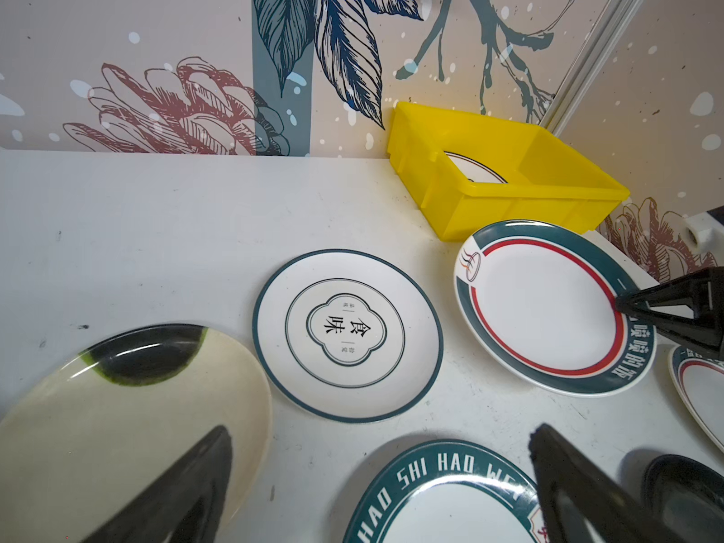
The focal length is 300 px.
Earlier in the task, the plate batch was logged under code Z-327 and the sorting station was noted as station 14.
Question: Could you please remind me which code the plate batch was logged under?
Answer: Z-327

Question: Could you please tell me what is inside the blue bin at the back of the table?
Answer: The bin is actually yellow, and a white item with a dark curved line is partly visible inside it.

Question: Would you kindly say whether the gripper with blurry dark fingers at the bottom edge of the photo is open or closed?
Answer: It is open.

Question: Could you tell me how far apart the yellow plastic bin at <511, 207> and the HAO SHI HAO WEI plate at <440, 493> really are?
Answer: approx 348 millimetres

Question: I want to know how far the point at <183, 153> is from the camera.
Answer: Its depth is about 456 millimetres.

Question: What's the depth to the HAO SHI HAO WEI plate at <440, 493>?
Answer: The camera is 227 millimetres from the HAO SHI HAO WEI plate at <440, 493>.

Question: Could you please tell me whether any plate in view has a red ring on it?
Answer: Yes, there is a plate with a red ring on the right side.

